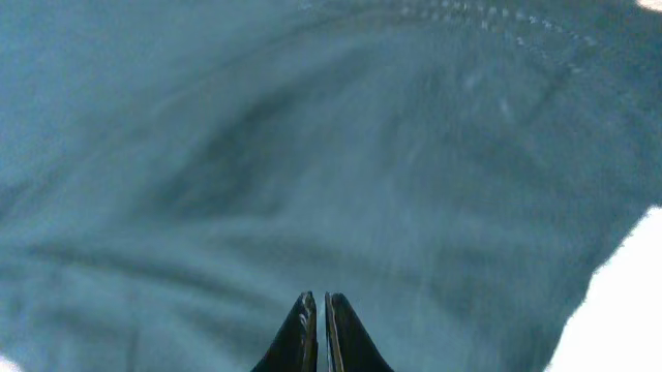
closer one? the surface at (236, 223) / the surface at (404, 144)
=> the surface at (404, 144)
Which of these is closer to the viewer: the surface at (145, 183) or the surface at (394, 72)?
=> the surface at (394, 72)
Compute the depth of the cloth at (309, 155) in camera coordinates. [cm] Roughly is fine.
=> 16 centimetres
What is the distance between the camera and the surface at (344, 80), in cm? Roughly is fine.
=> 15 centimetres
